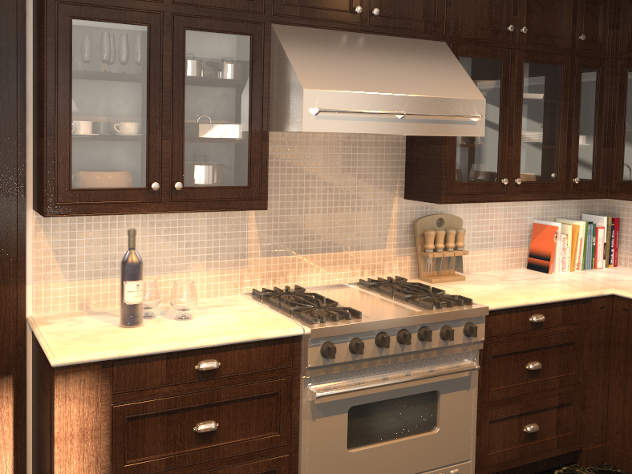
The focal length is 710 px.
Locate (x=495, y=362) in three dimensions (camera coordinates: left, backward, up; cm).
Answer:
(-84, -337, -58)

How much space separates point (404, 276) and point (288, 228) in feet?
2.47

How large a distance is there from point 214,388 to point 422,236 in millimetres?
1524

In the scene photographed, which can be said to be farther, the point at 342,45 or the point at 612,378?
the point at 612,378

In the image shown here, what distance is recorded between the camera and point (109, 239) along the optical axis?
9.87 feet

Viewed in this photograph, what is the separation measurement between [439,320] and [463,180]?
818 mm

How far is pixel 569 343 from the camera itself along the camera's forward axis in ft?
11.8

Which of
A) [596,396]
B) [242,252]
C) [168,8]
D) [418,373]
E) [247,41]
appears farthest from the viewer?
[596,396]

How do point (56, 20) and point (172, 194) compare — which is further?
point (172, 194)

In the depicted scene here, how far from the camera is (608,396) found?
3.79m

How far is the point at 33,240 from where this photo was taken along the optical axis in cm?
286

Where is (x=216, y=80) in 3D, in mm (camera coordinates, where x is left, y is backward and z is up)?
(404, -2840, 636)

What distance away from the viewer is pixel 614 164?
399 cm

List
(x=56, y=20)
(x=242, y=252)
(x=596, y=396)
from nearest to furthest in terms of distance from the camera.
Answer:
(x=56, y=20), (x=242, y=252), (x=596, y=396)

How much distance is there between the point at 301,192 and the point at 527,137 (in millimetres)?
1252

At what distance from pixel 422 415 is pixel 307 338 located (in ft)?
2.45

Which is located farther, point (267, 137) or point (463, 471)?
point (463, 471)

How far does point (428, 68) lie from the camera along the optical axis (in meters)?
3.14

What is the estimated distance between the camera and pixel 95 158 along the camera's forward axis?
8.69ft

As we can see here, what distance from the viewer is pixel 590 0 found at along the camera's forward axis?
3.80 m

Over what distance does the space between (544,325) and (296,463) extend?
4.61 ft

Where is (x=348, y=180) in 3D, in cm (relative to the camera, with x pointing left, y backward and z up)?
(-16, -355, 28)

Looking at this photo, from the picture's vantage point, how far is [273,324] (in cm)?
284
